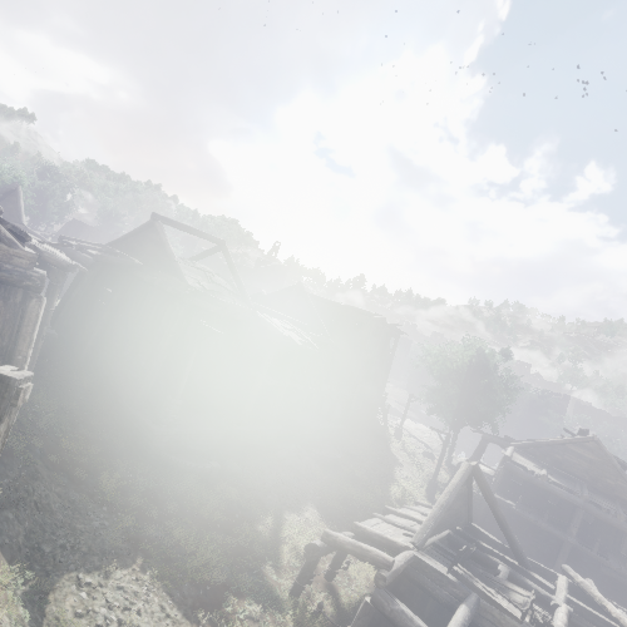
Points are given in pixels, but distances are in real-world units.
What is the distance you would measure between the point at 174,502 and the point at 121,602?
4.62m

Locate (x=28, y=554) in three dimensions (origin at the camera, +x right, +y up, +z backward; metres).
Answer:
(-7.23, -6.07, -10.47)

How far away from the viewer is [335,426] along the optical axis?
28587 millimetres

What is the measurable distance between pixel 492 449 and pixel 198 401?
6531 centimetres

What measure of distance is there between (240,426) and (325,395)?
841 cm

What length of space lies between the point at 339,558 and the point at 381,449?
751 inches

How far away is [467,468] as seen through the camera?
61.1 ft

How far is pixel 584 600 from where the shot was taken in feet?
62.6

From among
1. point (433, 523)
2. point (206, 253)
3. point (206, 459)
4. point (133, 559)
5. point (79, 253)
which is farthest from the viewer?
point (206, 253)

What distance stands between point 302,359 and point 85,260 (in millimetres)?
15155

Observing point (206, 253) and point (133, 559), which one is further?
point (206, 253)

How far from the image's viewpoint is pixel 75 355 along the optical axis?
70.0ft

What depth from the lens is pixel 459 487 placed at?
700 inches

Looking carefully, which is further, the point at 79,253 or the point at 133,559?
the point at 79,253

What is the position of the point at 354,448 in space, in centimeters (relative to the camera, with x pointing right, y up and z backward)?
(303, -1015, -3162)

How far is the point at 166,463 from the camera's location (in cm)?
1711

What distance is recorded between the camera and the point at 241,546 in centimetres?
1543

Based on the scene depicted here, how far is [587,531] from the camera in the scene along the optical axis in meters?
27.6

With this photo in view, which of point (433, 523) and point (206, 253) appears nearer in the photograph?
point (433, 523)

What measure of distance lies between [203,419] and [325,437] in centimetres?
997

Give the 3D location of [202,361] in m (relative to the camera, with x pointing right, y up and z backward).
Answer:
(-5.79, -2.46, -20.94)

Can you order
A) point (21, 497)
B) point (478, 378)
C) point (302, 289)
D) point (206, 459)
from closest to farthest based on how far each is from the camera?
point (21, 497) < point (206, 459) < point (302, 289) < point (478, 378)

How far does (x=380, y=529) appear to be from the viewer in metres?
16.9
